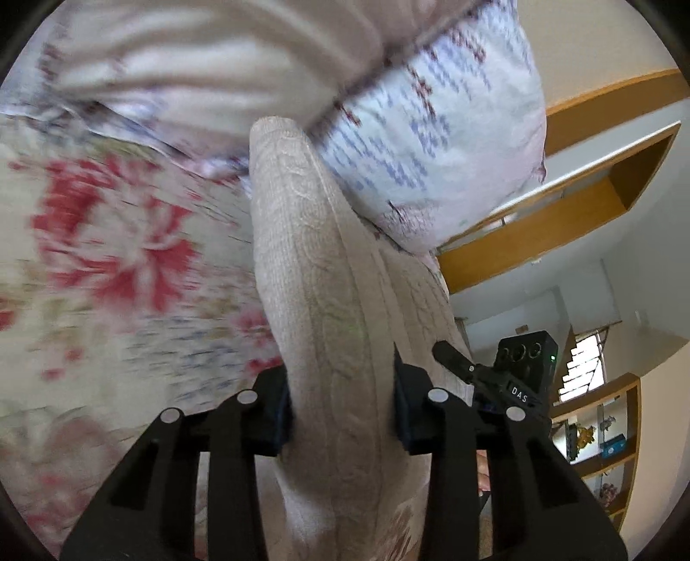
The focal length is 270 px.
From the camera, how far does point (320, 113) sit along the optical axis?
0.714 ft

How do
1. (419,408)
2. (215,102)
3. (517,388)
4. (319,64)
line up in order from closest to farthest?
(419,408) < (215,102) < (319,64) < (517,388)

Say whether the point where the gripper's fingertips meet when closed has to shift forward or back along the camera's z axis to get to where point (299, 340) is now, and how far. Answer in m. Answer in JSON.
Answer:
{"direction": "back", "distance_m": 0.043}

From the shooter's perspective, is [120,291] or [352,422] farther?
[120,291]

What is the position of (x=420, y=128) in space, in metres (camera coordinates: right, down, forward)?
(0.087, -0.174, 0.256)

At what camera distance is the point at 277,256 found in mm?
101

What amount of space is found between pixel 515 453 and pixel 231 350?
15.6 centimetres

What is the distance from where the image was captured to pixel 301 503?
7.4 cm

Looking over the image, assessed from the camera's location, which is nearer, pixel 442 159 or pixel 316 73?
pixel 316 73

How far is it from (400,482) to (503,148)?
41.4 centimetres

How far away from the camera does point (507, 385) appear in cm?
18.4

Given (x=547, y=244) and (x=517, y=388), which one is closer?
(x=517, y=388)

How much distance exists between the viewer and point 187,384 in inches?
4.72

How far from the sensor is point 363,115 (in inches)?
9.31

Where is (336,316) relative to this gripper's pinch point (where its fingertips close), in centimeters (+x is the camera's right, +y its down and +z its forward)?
(-0.2, -2.3, -3.9)

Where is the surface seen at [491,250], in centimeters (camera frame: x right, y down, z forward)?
(97.9, -21.0, 155.3)

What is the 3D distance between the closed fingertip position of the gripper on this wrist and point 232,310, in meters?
0.08

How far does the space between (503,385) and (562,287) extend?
480.0 centimetres

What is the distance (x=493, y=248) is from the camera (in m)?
1.54

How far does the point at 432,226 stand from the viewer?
421 mm

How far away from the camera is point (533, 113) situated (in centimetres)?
26.0

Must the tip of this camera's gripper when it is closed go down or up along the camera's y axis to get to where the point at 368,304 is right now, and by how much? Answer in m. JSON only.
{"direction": "up", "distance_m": 0.027}

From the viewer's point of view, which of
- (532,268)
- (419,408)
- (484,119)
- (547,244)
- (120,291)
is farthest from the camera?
(532,268)

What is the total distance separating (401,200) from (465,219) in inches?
6.35

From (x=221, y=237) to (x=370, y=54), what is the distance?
205 mm

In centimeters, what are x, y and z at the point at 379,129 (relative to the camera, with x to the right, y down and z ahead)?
(3.9, -16.4, 25.0)

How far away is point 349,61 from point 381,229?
0.969 ft
